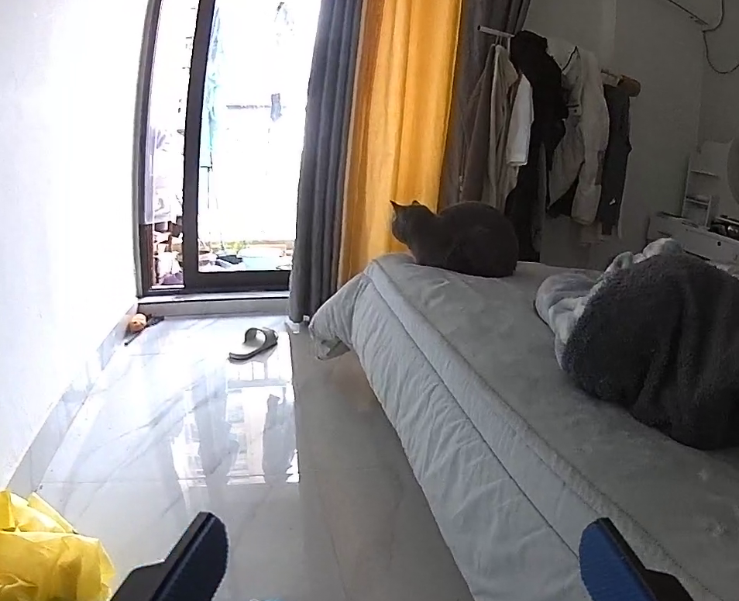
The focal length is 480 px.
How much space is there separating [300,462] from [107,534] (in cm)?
49.7

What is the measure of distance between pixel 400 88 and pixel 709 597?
194.8 cm

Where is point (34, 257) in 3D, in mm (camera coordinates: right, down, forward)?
(-860, -155, 1006)

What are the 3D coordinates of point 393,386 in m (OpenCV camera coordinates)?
(0.046, 0.164, 0.898)

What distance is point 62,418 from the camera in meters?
1.10

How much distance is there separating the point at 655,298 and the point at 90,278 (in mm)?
1619

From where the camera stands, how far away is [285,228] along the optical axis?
2333 millimetres

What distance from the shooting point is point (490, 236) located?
1.15m

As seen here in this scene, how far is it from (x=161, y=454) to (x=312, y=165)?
124.5 cm

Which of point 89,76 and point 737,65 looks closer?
point 89,76

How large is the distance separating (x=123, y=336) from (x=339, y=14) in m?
1.57

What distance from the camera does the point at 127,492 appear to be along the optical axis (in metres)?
0.92

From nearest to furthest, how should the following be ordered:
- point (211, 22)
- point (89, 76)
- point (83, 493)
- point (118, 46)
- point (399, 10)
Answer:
point (83, 493), point (89, 76), point (118, 46), point (399, 10), point (211, 22)

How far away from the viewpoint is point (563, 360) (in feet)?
1.75

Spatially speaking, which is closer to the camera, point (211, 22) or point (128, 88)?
point (128, 88)

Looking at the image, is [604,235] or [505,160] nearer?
[505,160]

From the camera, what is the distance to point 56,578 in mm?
527

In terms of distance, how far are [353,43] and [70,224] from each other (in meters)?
1.24

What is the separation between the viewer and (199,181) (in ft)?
6.95

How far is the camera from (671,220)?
2.27 metres

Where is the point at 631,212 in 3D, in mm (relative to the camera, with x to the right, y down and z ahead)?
(1459, -560, 2386)

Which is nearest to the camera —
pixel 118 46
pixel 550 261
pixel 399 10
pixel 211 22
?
pixel 118 46

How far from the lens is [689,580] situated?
24.7 cm
